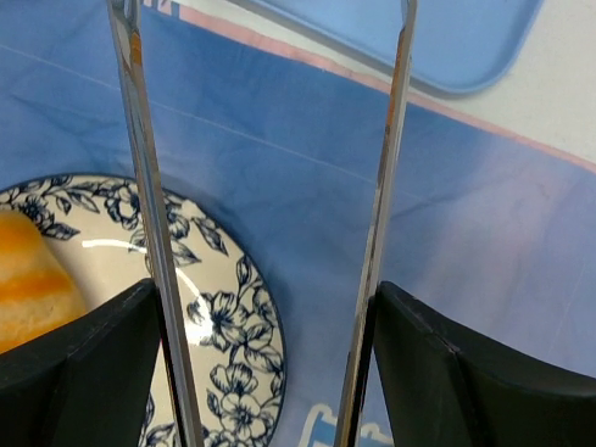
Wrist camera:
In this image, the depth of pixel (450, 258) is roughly 11.4 inches.
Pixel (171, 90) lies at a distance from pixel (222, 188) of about 2.4 inches.
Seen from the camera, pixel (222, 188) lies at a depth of 10.7 inches.
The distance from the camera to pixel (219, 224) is 10.7 inches.
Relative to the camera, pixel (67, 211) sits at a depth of 10.1 inches.
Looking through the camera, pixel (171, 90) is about 10.4 inches away.
